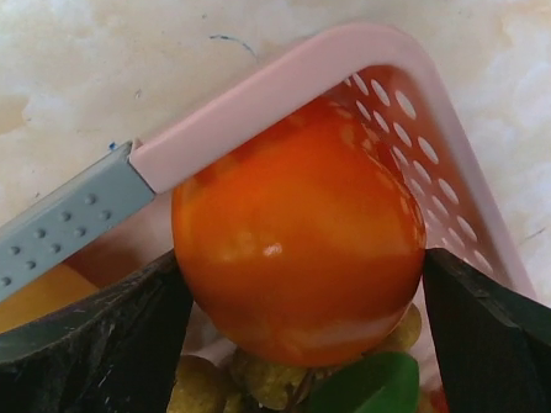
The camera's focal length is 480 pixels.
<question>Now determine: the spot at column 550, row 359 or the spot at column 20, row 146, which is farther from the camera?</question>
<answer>spot at column 20, row 146</answer>
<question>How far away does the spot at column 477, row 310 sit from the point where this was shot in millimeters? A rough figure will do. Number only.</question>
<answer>95</answer>
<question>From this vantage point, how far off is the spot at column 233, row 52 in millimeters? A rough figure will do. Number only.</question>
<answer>173</answer>
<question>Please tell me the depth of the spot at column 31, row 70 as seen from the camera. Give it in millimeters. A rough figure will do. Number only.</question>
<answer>166</answer>
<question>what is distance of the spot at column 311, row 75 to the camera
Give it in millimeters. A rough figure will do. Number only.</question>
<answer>100</answer>
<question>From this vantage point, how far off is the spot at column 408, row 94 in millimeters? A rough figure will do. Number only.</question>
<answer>114</answer>
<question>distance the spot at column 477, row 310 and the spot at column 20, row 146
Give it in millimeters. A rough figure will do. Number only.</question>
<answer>159</answer>
